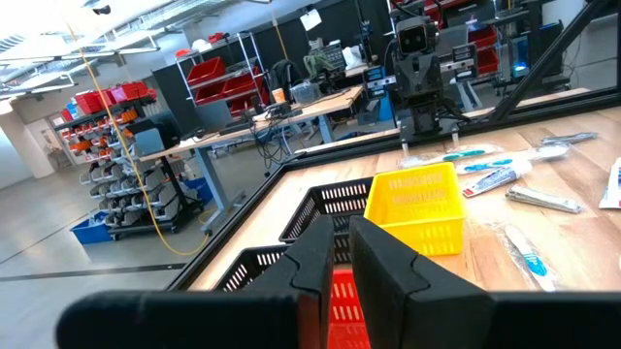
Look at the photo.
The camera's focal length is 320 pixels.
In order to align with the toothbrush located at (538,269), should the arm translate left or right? right
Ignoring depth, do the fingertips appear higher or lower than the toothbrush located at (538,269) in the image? higher
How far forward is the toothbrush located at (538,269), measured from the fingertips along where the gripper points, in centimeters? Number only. 15.1
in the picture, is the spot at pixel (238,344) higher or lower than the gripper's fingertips lower
